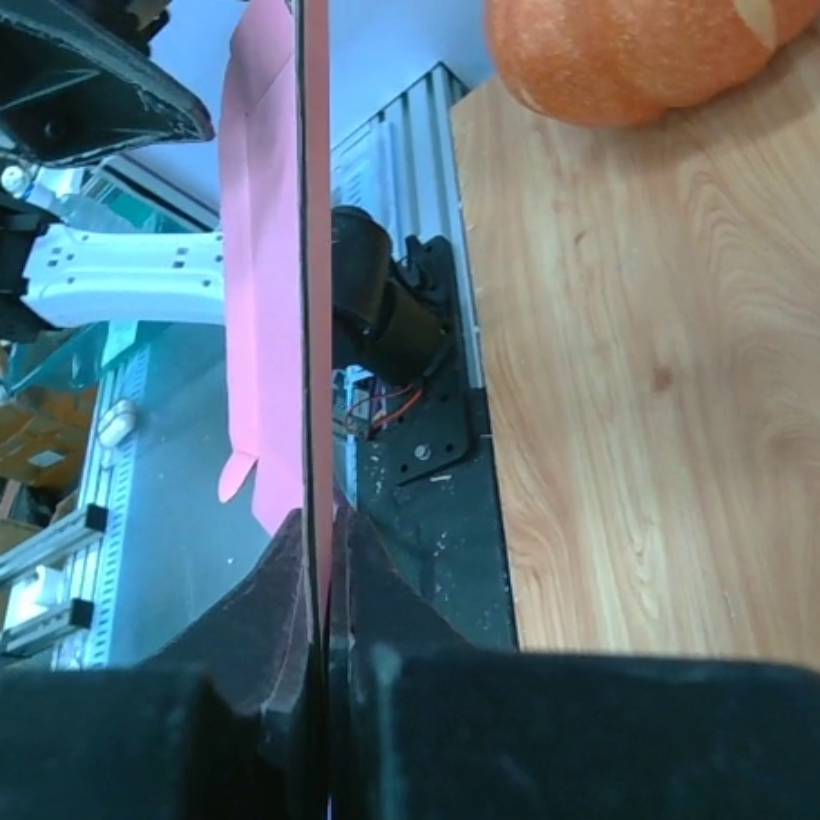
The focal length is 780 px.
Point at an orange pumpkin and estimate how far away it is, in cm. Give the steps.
Position in the image: (607, 62)
Edges: (495, 63), (766, 63)
Span in the image = 766 − 495 = 271 px
Real span ≈ 15.1 cm
Distance = focal length × real span / span in the image = 780 × 15.1 / 271 = 43.5 cm
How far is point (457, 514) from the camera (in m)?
0.51
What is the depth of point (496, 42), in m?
0.48
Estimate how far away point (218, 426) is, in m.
0.78
